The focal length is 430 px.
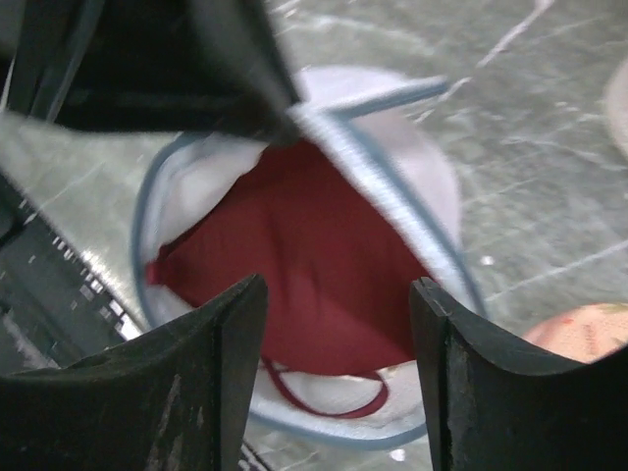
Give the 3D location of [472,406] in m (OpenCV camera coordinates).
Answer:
(0.027, 0.030, 0.071)

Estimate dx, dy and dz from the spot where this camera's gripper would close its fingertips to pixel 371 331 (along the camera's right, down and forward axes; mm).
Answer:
(23, 34, 83)

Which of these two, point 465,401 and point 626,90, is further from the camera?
point 626,90

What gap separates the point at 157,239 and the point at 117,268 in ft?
0.48

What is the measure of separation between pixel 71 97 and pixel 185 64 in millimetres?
32

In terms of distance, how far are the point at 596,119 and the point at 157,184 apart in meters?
0.34

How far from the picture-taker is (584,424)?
42 millimetres

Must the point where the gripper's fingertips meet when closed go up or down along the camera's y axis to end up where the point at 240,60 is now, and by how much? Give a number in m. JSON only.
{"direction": "up", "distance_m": 0.063}

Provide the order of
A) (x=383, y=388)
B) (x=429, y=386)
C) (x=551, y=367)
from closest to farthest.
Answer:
(x=551, y=367) → (x=429, y=386) → (x=383, y=388)

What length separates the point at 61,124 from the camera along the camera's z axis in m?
0.12

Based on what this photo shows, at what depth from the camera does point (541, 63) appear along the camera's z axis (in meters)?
0.34

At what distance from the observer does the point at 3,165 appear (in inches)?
13.45

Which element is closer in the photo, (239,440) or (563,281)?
(239,440)

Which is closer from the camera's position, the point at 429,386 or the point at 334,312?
the point at 429,386

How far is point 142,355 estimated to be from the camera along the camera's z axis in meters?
0.08

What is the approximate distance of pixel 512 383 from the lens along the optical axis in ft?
0.17

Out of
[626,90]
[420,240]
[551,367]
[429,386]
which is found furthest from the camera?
[626,90]

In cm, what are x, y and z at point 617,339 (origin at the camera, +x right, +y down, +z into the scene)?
(21.5, 7.3, 28.0)

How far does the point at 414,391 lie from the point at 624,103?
0.27m

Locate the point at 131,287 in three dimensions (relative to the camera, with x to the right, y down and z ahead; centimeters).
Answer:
(-13.4, 3.9, 32.8)

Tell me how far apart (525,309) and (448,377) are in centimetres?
26.5

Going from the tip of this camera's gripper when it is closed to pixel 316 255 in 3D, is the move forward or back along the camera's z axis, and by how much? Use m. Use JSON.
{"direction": "forward", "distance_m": 0.087}

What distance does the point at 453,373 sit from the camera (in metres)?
0.08

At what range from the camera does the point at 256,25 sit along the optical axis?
4.67 inches

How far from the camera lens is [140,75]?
12.0cm

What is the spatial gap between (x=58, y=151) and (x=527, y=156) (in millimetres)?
366

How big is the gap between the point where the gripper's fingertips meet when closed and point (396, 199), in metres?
0.04
